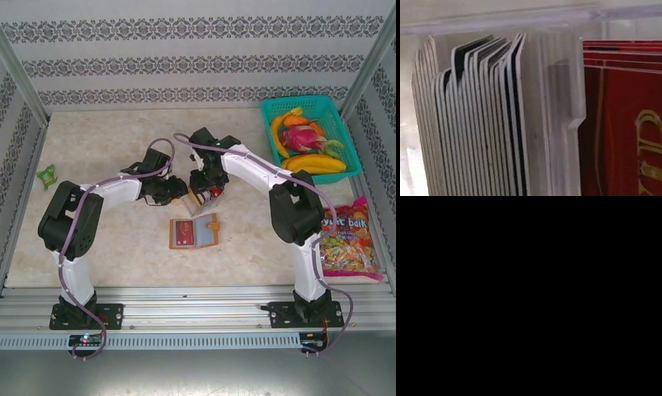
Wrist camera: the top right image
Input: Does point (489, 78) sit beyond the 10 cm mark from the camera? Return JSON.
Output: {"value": false}
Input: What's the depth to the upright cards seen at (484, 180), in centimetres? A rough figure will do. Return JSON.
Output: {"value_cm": 9}
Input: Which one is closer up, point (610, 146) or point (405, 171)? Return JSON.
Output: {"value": "point (610, 146)"}
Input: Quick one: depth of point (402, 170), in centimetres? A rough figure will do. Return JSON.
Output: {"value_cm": 16}
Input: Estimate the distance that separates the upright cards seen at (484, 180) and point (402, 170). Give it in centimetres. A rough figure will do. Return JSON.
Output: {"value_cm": 8}
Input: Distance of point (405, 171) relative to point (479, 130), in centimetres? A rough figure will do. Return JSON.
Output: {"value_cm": 8}
